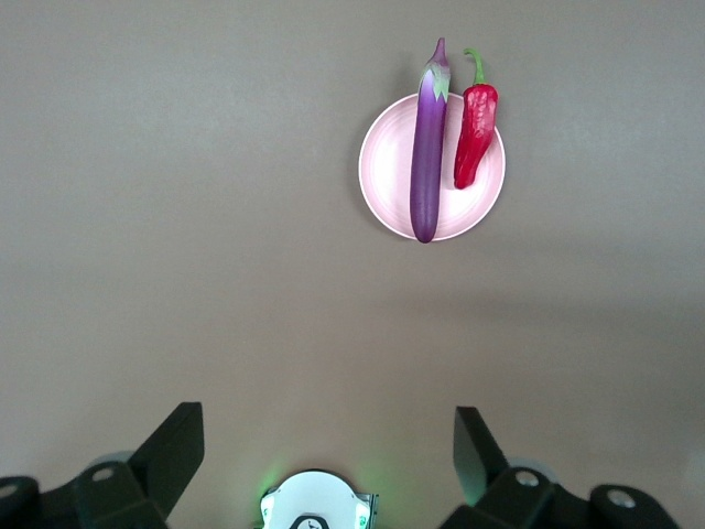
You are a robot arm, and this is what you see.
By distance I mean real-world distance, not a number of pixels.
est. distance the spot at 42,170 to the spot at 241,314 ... 35.6 centimeters
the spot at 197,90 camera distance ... 58.6 centimeters
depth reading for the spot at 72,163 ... 61.3 centimeters
